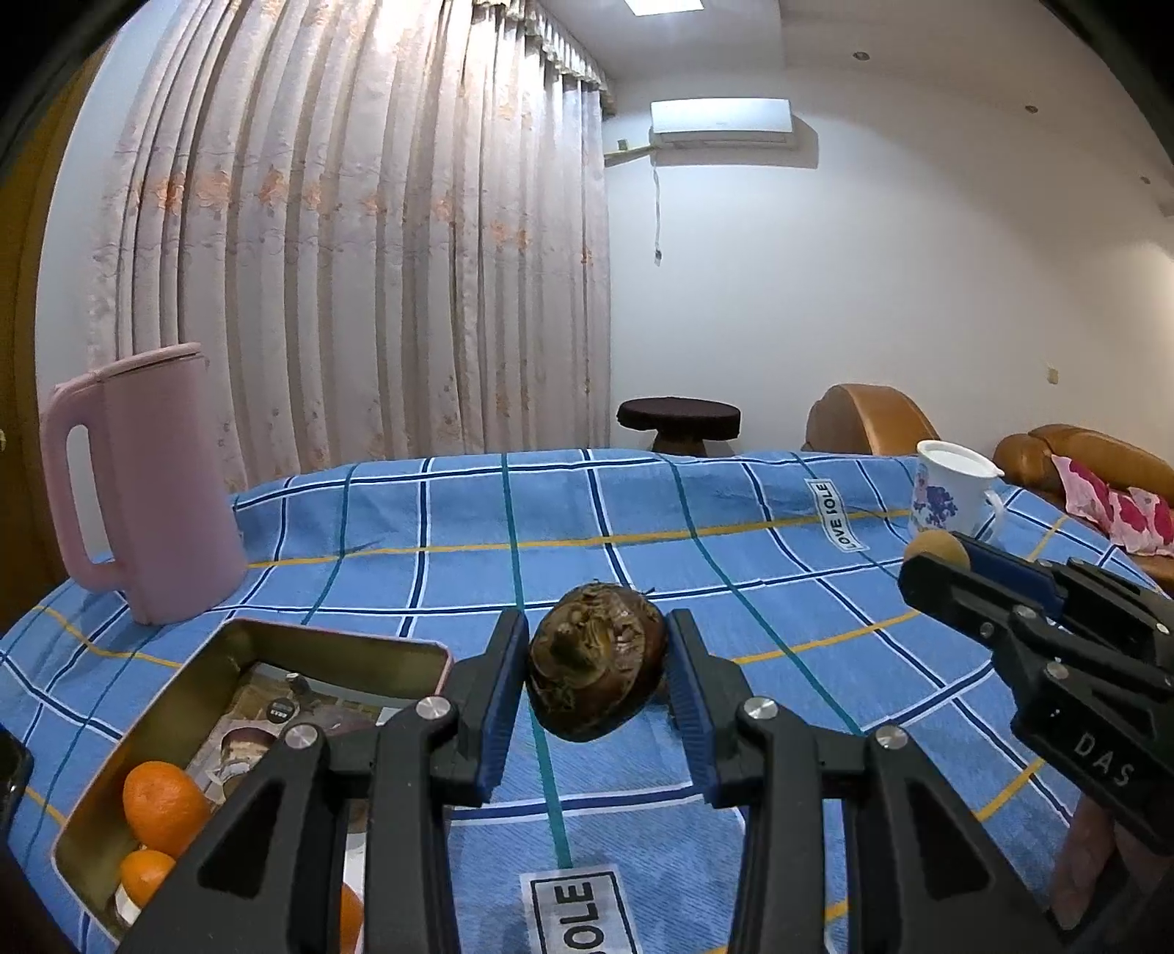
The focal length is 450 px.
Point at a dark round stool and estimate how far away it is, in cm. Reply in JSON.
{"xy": [679, 423], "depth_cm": 207.2}
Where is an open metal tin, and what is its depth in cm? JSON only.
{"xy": [243, 643], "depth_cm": 19.6}
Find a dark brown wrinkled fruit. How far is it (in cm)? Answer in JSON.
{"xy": [596, 679], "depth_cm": 10.1}
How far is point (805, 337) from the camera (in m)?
2.209
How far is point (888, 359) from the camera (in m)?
2.052
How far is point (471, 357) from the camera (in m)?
1.484
